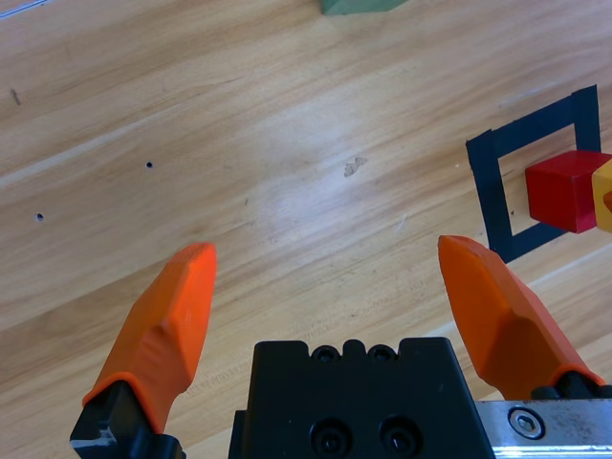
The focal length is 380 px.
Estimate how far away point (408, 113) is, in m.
0.234
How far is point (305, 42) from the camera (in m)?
0.209
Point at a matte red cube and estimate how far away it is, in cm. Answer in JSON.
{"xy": [559, 188], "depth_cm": 24.1}
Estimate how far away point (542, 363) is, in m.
0.084
